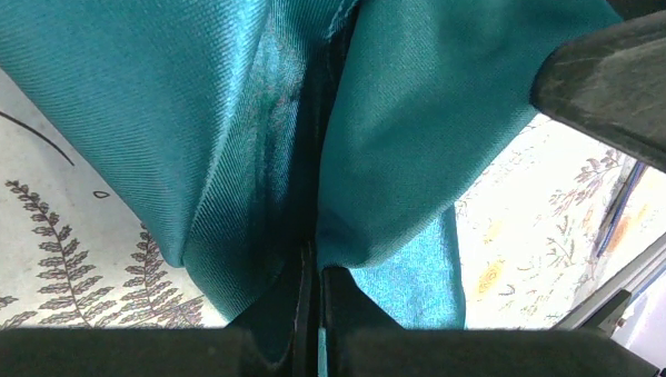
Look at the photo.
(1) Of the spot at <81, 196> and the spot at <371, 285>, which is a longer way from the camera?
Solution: The spot at <371, 285>
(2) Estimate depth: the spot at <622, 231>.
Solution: Approximately 41.4 cm
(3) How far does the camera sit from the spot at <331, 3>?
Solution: Approximately 11.3 cm
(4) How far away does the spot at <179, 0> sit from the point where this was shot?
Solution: Approximately 8.1 cm
